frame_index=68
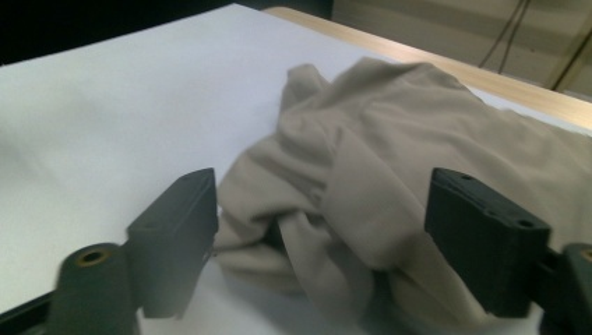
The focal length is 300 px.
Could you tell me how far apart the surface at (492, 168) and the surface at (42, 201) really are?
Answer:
About 270 mm.
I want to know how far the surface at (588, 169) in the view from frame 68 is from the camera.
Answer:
That's 152 mm.
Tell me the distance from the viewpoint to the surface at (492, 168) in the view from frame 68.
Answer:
It's roughly 131 mm from the lens.
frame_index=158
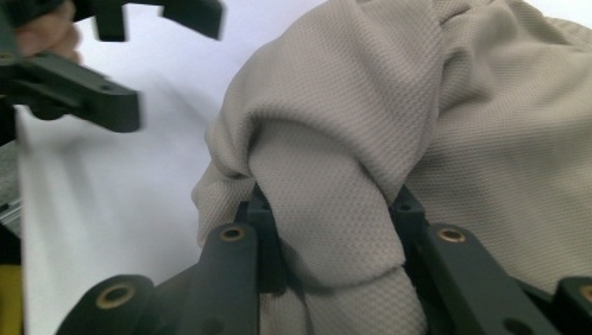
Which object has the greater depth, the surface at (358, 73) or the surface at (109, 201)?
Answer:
Probably the surface at (109, 201).
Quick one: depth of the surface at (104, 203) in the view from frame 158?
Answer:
Somewhere near 195 mm.
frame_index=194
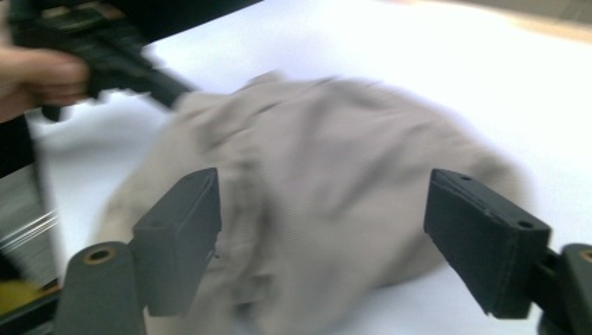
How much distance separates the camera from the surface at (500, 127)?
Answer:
Looks like 233 mm.
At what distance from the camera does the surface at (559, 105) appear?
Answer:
Around 240 mm.
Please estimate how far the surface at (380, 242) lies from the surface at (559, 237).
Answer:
It comes to 99 mm.
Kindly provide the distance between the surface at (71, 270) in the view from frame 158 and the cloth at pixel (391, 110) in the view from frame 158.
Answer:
They're about 192 mm apart.
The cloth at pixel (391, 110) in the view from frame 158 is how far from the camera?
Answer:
Its depth is about 75 mm.
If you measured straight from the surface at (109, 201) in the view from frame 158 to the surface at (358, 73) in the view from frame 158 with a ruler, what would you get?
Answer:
It comes to 186 mm.
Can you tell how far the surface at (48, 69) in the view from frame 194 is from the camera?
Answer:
Estimated at 226 mm.
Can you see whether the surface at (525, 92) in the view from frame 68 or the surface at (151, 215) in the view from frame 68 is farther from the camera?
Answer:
That would be the surface at (525, 92) in the view from frame 68.
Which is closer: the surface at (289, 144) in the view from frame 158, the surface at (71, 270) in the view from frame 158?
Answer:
The closer one is the surface at (289, 144) in the view from frame 158.
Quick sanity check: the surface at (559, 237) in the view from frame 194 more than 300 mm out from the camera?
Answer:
No.
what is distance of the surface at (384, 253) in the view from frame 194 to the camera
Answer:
I'd estimate 175 mm.
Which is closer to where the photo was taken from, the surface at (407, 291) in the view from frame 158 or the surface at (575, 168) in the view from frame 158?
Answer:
Closer: the surface at (407, 291) in the view from frame 158
